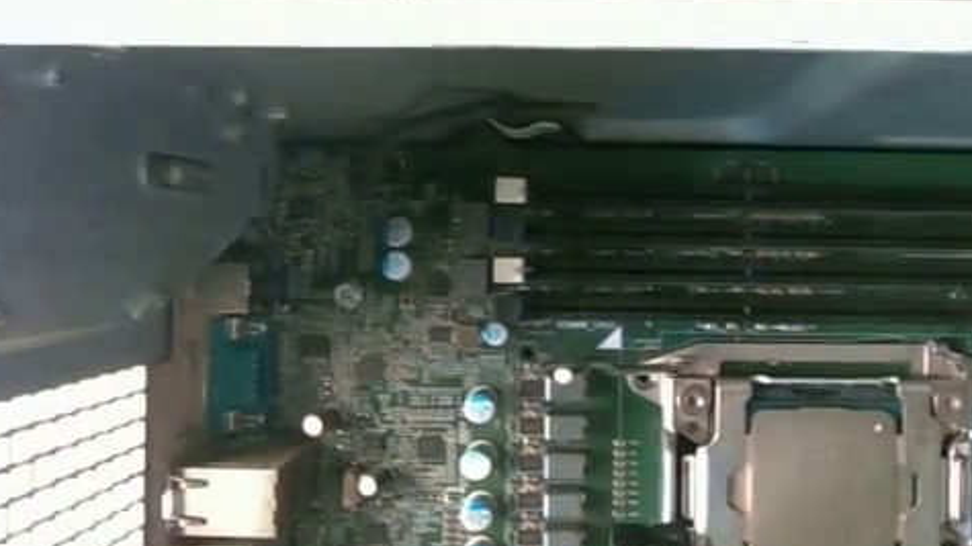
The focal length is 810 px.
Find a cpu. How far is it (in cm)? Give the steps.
Position in the image: (823, 487)
Opposite edges: (743, 491), (897, 491)
Size in pixels = 897 − 743 = 154 px
Physical size ≈ 4.1 cm
Distance = focal length × physical size / size in pixels = 810 × 4.1 / 154 = 21.6 cm
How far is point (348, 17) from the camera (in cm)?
7.5
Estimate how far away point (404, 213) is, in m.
0.224
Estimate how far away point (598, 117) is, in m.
0.205
